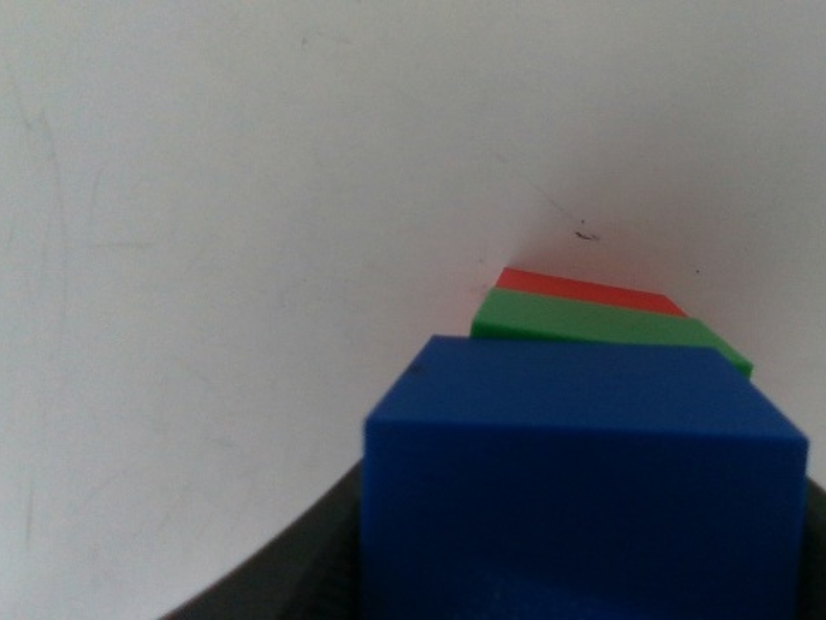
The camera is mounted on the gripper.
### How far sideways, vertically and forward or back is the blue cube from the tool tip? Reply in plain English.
From the current fingertip position, the blue cube is reached by moving 0.1 cm to the right, 2.4 cm up and 2.4 cm back.

